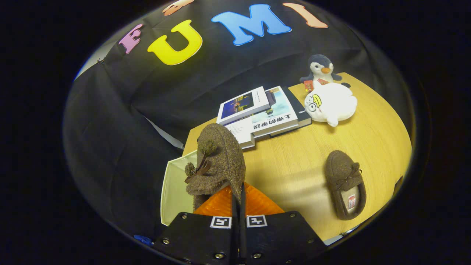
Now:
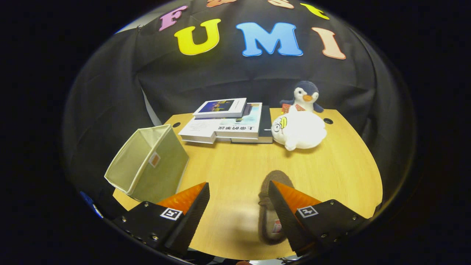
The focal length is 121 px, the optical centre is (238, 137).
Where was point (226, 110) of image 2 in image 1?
[251, 106]
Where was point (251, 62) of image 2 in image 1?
[247, 50]
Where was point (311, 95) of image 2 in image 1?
[328, 67]
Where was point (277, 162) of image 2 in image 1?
[325, 141]
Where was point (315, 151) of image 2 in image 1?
[352, 119]
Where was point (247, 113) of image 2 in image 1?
[273, 102]
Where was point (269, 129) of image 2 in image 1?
[303, 110]
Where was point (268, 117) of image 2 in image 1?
[294, 98]
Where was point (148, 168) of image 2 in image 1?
hidden
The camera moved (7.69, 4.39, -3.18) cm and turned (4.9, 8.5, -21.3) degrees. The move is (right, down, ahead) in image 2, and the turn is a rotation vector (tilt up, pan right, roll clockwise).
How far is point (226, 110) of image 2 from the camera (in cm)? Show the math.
In image 1: (251, 106)
Lens distortion: too large to triangulate
Depth: about 50.8 cm
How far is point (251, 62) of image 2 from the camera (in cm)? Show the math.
In image 1: (247, 50)
Lens distortion: too large to triangulate
Depth: about 57.6 cm
